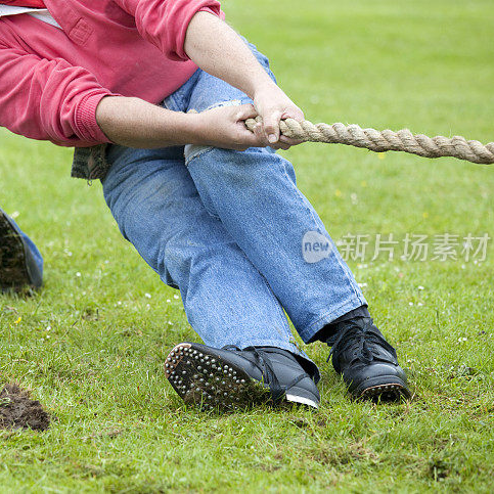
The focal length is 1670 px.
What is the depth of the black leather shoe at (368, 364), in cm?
500.4
